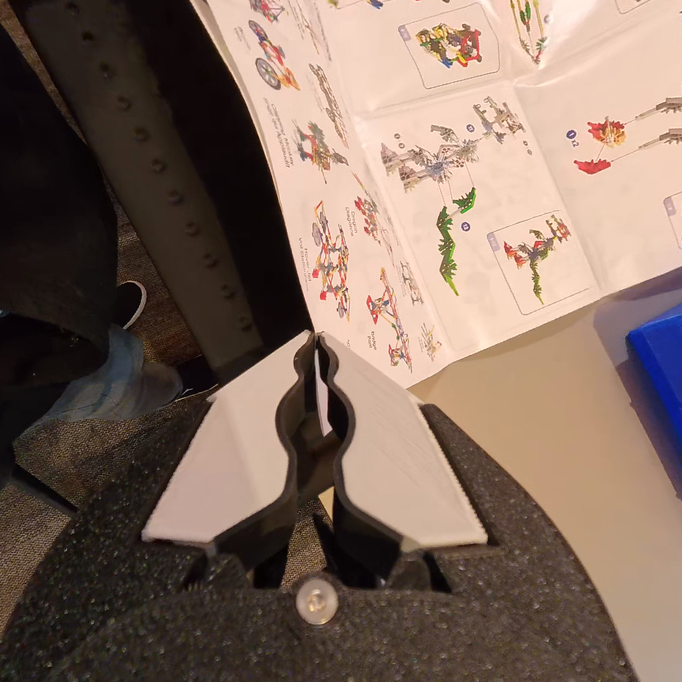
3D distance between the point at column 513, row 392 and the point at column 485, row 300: 7 cm
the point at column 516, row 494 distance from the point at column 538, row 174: 30 cm
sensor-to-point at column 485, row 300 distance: 27 cm
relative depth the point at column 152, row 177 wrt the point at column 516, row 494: 14 cm
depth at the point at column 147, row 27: 23 cm
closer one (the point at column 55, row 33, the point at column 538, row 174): The point at column 55, row 33
